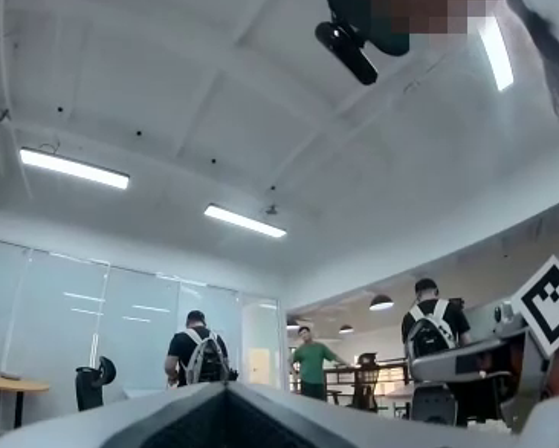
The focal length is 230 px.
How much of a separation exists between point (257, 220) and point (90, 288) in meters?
2.33

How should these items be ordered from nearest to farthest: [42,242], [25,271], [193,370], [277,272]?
[193,370]
[25,271]
[42,242]
[277,272]

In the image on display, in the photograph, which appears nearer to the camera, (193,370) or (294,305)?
(193,370)

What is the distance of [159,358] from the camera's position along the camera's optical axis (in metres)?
2.35

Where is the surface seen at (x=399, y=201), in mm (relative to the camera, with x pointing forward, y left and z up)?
(3491, -1795, 380)

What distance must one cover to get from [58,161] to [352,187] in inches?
157.84

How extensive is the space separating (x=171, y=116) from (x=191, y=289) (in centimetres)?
240.6

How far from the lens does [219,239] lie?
4.02m

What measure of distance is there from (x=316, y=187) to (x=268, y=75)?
1886 millimetres

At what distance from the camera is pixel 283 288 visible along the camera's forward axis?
452.6 centimetres

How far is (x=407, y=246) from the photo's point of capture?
315.6cm

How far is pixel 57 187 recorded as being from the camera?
243.7cm

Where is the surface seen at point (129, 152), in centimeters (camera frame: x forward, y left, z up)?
(245.7, 177.6, 96.9)

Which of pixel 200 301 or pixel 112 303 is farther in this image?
pixel 200 301

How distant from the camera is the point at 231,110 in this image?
2.67 metres

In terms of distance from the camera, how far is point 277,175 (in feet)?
11.67

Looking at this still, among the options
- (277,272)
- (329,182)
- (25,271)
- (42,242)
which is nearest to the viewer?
(25,271)

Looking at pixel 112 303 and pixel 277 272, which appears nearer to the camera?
pixel 112 303

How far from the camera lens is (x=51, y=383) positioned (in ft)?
4.38

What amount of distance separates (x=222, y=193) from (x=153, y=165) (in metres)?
1.10

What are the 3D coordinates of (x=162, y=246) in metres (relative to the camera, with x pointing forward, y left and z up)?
(3.215, 1.770, -0.308)

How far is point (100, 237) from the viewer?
8.554ft

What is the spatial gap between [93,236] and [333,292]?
3.78 meters
